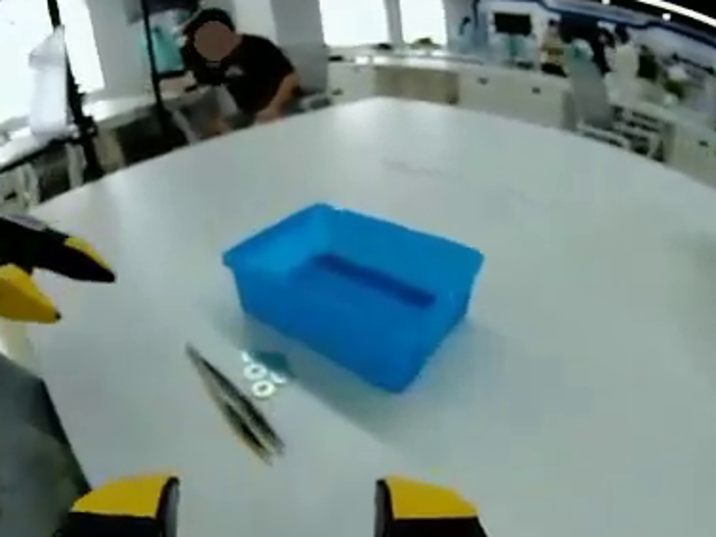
Is the separation between pixel (225, 446) and the camera under 9 centimeters? Reply YES or NO.
NO.

Distance of pixel (261, 425) from the lens?
22.9 centimeters.

Give the depth of pixel (347, 469) relative to the camera.
20.6 centimeters.

What distance separates pixel (233, 475) from the camera?
19.8 centimeters.

Can you tell how far pixel (318, 414) is from the camera?
23.8 centimeters.

What is the depth value of pixel (598, 402)?
23.9 centimeters.

Range to pixel (324, 6)?
442.3 centimeters.

I'm wondering how far pixel (324, 6) is from pixel (261, 425).
545.1 centimeters.

